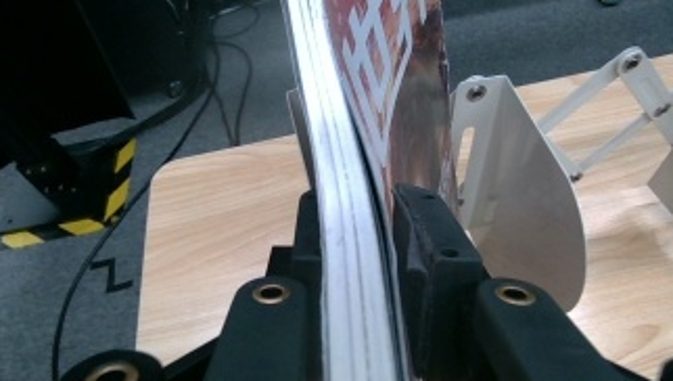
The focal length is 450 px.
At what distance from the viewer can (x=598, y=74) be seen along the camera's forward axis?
0.232 metres

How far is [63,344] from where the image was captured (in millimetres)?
975

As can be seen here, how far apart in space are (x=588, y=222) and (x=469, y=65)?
3.876ft

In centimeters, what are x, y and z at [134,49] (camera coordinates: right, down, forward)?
(-60.1, -42.0, 132.7)

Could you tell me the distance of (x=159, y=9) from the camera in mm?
1253

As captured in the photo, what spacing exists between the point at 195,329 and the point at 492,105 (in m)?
0.245

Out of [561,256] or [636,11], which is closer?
[561,256]

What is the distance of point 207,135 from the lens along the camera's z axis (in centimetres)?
134.2

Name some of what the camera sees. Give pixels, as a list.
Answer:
- magazine (364,155)

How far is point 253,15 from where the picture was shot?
5.643ft

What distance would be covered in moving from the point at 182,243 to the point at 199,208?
36mm

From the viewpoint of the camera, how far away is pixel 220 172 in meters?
0.407

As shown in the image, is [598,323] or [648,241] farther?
[648,241]

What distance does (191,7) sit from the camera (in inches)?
59.17

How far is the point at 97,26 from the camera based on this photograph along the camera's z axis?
4.101 ft

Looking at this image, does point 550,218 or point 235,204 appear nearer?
point 550,218

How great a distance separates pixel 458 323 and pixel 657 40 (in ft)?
5.613

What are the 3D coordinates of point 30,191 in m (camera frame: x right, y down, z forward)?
(-0.868, 0.003, 1.244)
